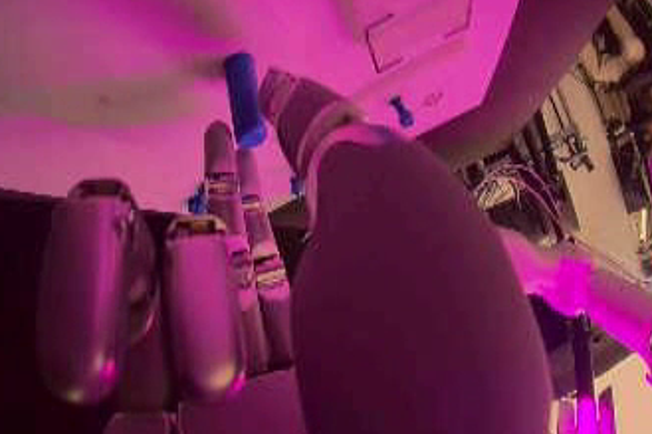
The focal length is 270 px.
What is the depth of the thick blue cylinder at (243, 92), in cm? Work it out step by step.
Real span ≈ 4.3 cm
Endpoints: (236, 54), (253, 146)
Span in the image = sqrt((253 - 236)^2 + (146 - 54)^2) = 94 px
Depth = focal length * real span / span in the image = 270 * 4.3 / 94 = 12.4 cm
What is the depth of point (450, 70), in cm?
21.5
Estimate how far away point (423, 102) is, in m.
0.25
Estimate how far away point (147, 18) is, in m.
0.10
